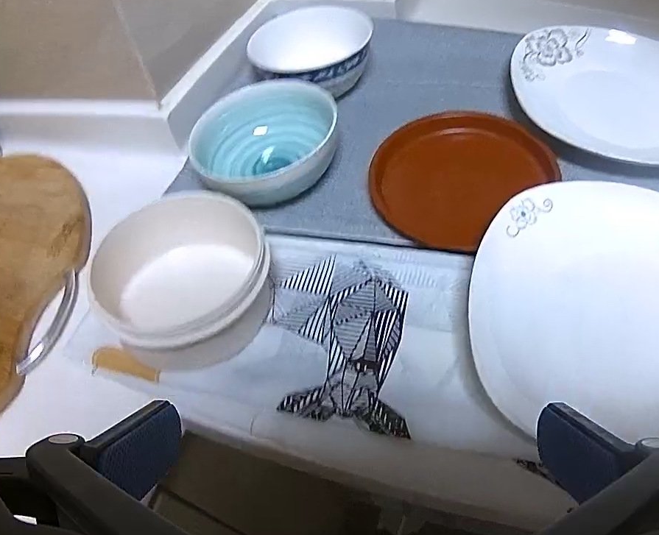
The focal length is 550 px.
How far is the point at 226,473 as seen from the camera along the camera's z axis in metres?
0.333

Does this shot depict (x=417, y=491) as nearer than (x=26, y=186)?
Yes

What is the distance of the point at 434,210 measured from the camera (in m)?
0.413

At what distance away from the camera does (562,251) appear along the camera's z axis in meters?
0.359

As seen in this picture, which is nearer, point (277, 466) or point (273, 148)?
point (277, 466)

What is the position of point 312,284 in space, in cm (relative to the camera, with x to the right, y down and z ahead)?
(-1.2, 1.2, 39.0)

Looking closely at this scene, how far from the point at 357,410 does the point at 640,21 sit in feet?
1.919

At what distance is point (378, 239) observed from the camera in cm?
40.6

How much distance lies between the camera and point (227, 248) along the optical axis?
0.396 m

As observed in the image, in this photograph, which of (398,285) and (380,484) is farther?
(398,285)

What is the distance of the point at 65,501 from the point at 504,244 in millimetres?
329

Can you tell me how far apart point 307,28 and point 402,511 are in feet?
1.483

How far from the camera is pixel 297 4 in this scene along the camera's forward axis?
584 millimetres

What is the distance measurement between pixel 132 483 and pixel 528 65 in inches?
19.81

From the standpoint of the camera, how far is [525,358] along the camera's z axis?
0.315 metres

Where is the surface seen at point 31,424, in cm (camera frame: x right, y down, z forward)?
(-22.9, 11.7, 36.2)

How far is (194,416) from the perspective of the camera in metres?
0.340

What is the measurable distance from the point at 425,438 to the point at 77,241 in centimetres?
33.8

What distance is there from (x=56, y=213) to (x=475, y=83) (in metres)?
0.420

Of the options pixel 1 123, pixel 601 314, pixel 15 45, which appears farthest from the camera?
pixel 1 123

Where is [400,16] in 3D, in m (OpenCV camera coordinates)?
(0.076, -0.283, 0.569)

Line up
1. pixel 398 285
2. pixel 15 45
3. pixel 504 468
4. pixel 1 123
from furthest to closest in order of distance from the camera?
1. pixel 1 123
2. pixel 15 45
3. pixel 398 285
4. pixel 504 468

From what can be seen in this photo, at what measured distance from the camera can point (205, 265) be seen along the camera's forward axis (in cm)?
40.0
